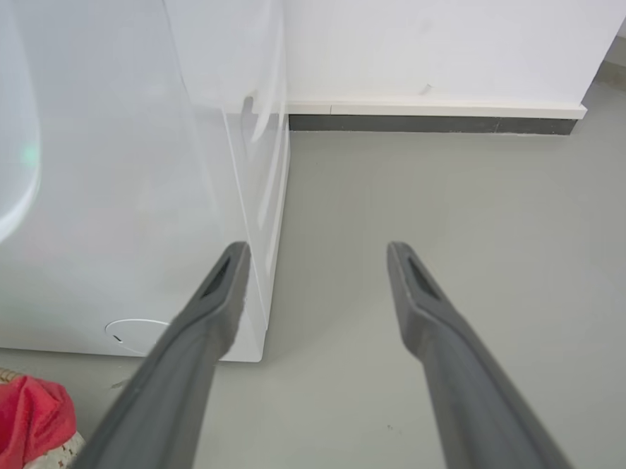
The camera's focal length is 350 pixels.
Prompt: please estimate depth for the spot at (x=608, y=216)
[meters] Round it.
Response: 0.66 meters

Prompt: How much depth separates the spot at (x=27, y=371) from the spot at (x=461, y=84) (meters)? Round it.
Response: 0.31 meters

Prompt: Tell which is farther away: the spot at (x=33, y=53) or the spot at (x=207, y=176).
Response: the spot at (x=207, y=176)

